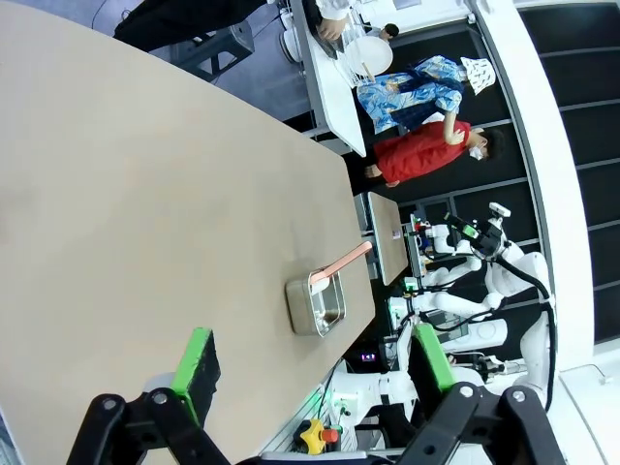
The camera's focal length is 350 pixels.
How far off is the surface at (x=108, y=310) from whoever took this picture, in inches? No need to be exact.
12 in.
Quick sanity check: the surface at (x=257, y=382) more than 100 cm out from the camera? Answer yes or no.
No.
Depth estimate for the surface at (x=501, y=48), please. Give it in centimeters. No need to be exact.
330 cm.
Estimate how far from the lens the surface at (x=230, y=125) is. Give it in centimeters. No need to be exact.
58 cm.
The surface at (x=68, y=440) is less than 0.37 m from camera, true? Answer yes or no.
Yes.
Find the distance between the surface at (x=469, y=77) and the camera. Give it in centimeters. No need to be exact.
170 cm.
